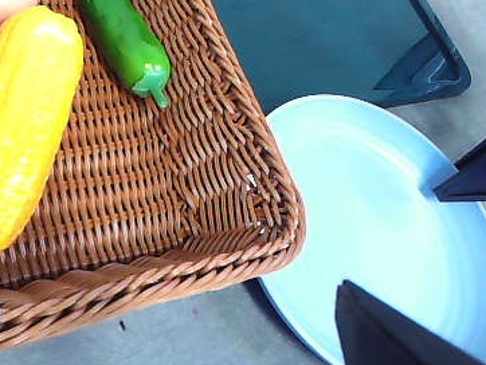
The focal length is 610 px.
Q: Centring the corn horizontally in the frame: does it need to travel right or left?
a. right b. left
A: a.
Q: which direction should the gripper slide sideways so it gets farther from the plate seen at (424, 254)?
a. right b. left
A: b.
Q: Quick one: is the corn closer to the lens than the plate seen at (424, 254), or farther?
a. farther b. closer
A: b.
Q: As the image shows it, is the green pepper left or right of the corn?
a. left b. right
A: b.
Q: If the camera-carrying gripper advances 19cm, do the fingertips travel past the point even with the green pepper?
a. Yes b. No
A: b.
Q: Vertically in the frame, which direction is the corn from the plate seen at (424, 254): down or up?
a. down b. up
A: b.
